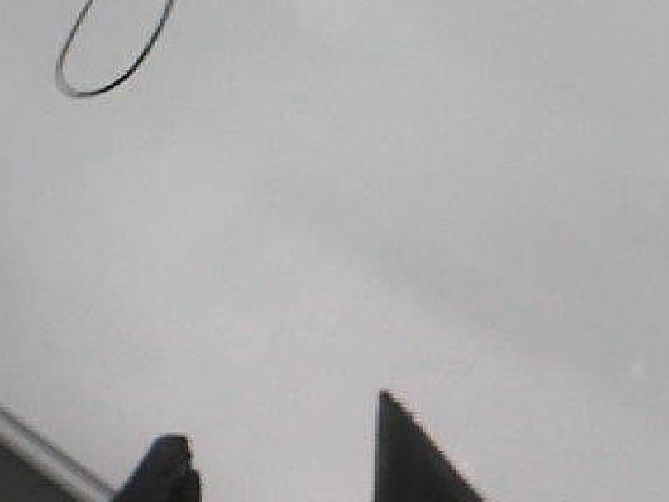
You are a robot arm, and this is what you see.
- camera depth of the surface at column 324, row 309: 36.2 cm
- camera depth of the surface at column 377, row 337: 35.4 cm
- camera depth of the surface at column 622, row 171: 30.7 cm
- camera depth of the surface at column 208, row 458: 40.4 cm
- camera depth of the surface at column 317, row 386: 37.0 cm
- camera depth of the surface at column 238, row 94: 36.1 cm
